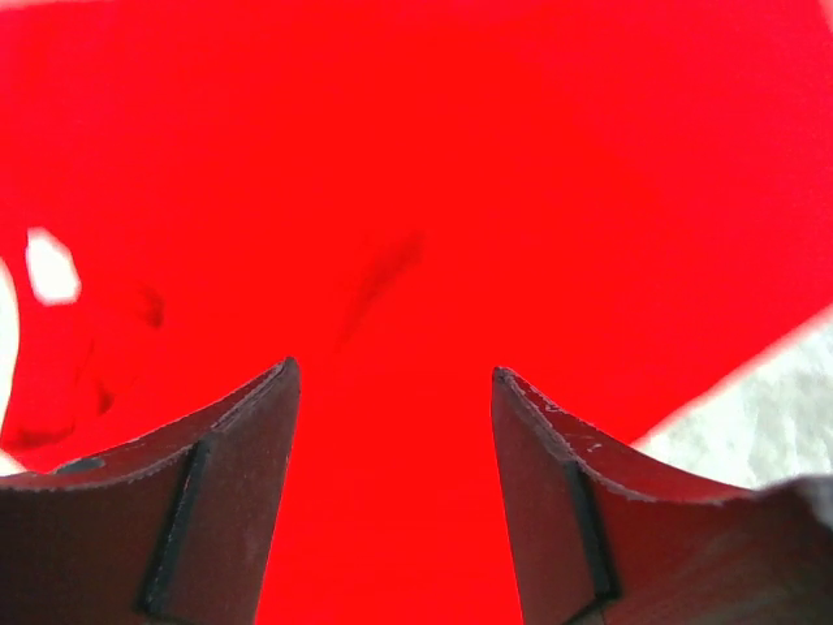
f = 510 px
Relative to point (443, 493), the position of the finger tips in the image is higher.
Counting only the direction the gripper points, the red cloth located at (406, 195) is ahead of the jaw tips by 141 millimetres.
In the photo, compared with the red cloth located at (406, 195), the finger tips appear lower.
